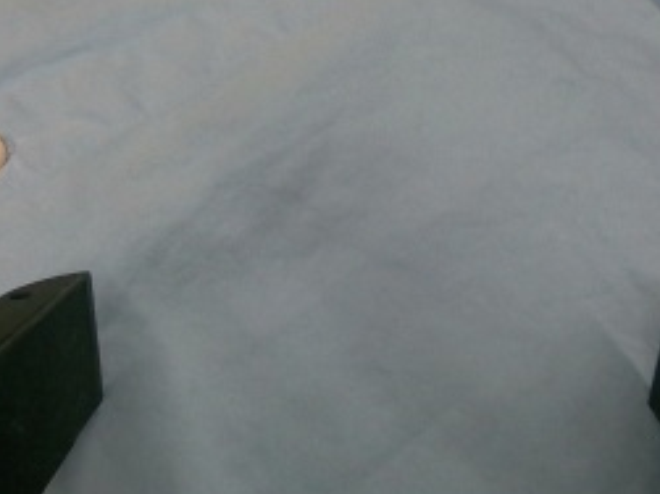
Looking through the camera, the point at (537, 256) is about 104 mm away.
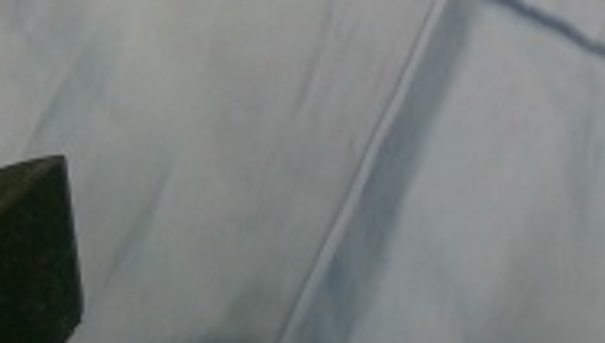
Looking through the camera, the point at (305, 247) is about 158 mm away.
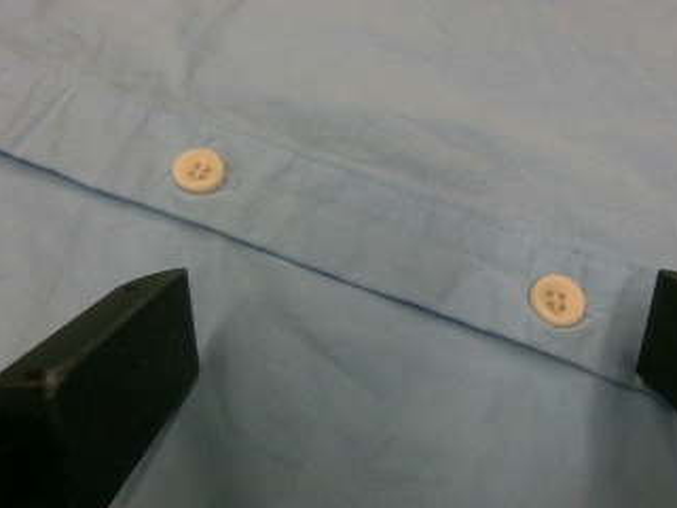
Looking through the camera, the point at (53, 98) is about 132 mm away.
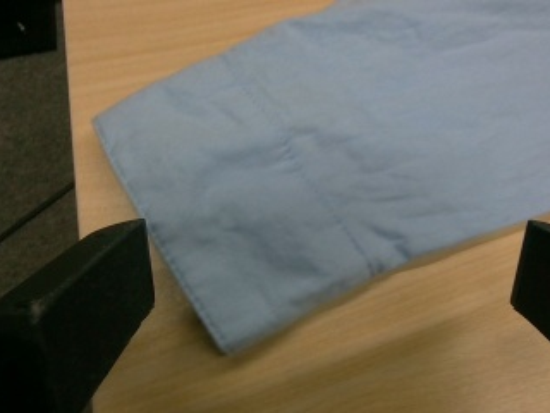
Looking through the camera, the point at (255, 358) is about 111 mm away.
